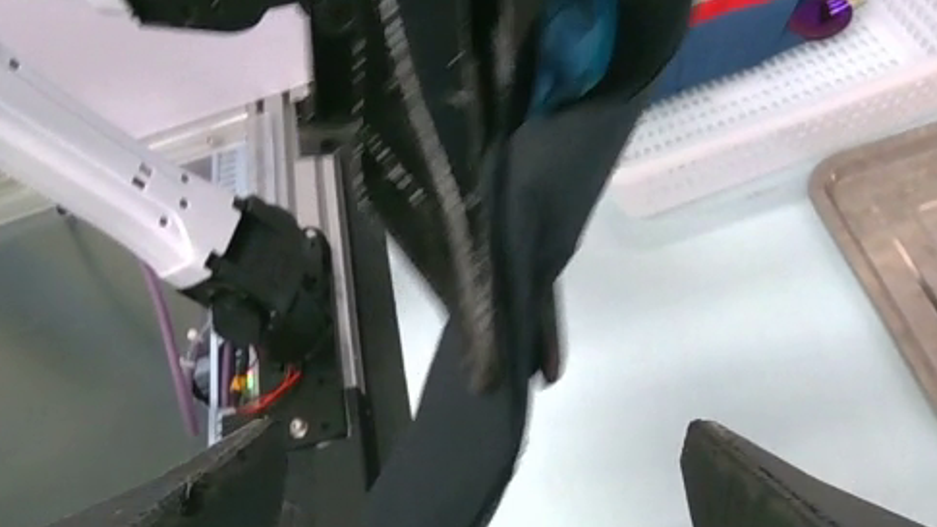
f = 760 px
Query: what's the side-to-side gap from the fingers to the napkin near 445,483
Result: The left/right gap between the gripper fingers and the napkin near 445,483 measures 1.0 cm to the left.
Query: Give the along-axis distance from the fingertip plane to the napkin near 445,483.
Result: To be level with the napkin near 445,483, the gripper must still advance 1.4 cm.
